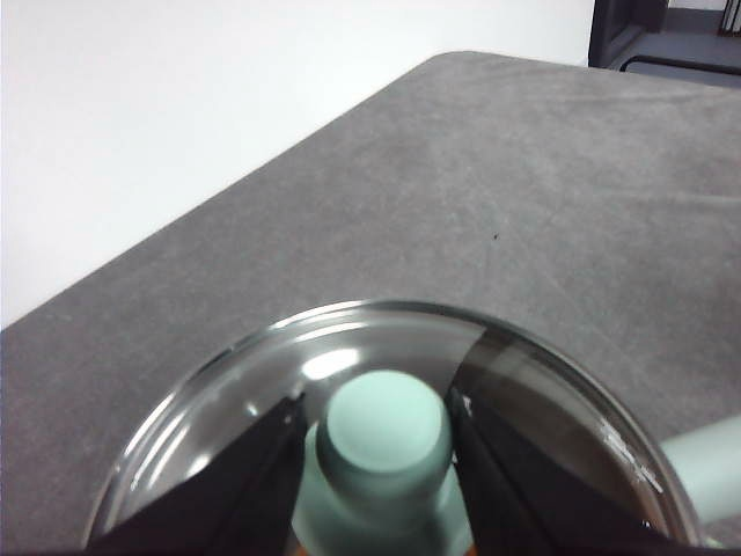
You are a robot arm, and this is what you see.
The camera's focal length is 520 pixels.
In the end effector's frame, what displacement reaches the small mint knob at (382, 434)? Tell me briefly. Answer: Approximately 0.0in to the left, 0.1in down and 0.4in back.
